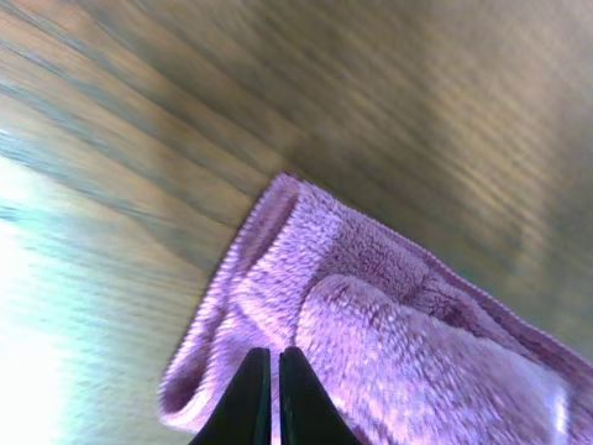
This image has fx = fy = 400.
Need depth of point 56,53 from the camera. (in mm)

116

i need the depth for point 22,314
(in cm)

13.2

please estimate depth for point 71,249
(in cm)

13.3

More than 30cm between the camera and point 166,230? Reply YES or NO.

NO

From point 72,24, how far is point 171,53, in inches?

1.2

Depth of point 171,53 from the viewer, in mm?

129

